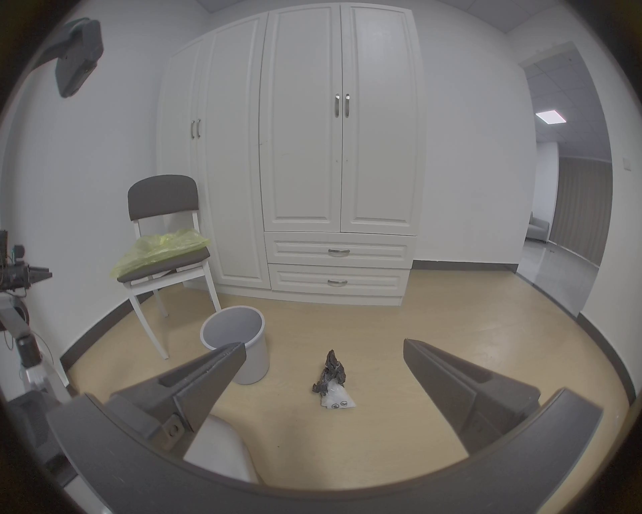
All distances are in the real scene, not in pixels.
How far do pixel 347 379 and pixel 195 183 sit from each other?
3.907ft

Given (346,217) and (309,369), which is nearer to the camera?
(309,369)

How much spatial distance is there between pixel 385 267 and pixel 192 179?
1.157 meters

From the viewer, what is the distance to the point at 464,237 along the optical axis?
4.266 feet

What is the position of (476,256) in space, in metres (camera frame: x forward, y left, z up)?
(1.342, -1.523, 0.010)

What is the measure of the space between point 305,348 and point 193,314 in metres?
0.725

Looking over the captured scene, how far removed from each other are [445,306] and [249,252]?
126.8 centimetres

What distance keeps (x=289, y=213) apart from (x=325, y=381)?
73.5 centimetres

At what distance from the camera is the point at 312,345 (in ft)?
2.443

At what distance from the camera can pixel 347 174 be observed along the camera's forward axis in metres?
0.747

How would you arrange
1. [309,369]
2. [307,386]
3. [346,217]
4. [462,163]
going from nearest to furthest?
[307,386] → [309,369] → [346,217] → [462,163]

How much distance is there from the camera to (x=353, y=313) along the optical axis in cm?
95.7

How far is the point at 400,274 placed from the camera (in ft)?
2.958

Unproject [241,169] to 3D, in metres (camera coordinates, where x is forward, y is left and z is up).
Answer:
(0.777, 0.404, 0.447)

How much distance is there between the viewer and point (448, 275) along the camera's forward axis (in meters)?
1.345

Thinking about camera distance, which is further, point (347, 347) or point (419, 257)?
point (419, 257)

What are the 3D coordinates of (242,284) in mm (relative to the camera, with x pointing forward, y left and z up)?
(1049, 503, -175)

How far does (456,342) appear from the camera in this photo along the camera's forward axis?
0.684 meters

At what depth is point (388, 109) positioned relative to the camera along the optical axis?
1.982 ft

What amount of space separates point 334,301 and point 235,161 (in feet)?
3.121

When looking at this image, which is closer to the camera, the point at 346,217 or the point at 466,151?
the point at 346,217

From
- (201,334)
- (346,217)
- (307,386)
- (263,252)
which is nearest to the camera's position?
(201,334)

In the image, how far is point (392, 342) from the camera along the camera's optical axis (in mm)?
742
